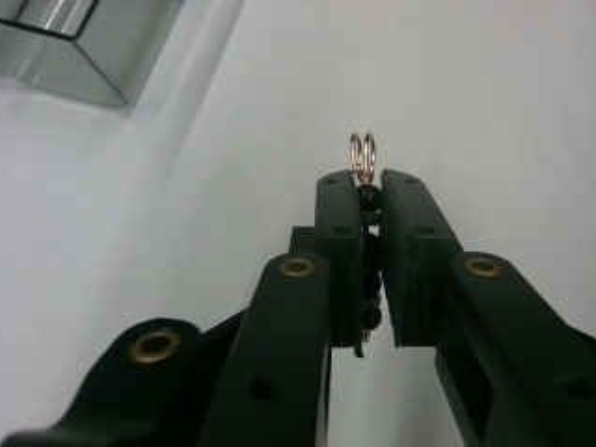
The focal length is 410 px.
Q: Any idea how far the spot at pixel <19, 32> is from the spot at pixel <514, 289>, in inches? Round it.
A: About 6 in
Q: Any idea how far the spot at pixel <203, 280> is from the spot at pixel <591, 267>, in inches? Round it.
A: About 6 in
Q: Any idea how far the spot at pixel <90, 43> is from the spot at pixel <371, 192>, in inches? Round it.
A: About 4 in
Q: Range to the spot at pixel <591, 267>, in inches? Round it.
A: About 6 in
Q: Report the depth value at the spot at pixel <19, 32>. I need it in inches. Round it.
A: About 5 in
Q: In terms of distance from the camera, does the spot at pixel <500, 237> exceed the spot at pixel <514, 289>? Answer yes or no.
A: Yes
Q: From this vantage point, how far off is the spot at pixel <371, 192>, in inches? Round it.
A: About 4 in
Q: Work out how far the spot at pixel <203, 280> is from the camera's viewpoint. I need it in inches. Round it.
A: About 6 in
